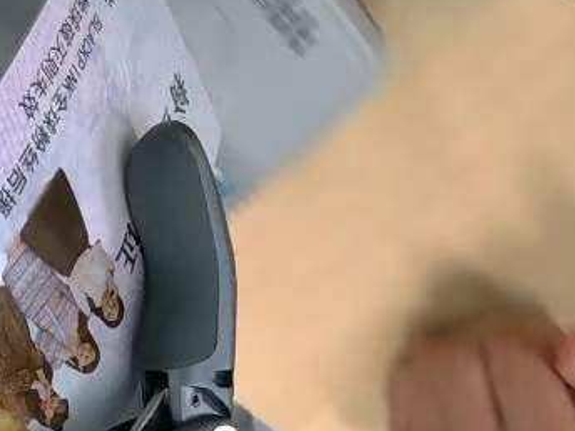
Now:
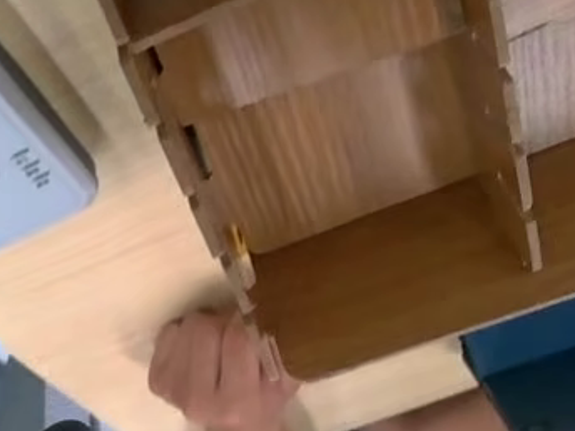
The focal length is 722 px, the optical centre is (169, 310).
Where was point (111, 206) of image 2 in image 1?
[391, 124]
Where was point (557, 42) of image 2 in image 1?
out of view
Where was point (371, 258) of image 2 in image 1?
out of view
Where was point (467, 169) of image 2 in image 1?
out of view
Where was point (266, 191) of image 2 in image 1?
out of view
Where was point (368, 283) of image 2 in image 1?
out of view
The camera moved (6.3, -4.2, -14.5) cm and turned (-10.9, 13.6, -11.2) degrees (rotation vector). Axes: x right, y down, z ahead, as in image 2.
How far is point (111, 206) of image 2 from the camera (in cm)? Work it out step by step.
Same point in image 1: (391, 124)
Lens distortion: small
Corrected for the turn = (391, 124) rotated by (10.9, -13.6, 11.2) degrees = (267, 14)
Parallax in y = 14 − 206 = -192 px
Pixels from centre = 14 − 310 = -296 px
Depth = (focal length × move down − pixels from centre × move ahead) / parallax = (722 × (-4.2) − (-296) × (-14.5)) / (-192) = (-3032.4 − 4292) / (-192) = -7324.4 / (-192) = 38.1 cm
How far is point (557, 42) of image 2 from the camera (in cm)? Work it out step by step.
Same point in image 1: out of view, so can't triangulate
Depth by eye ≈ 24.9 cm
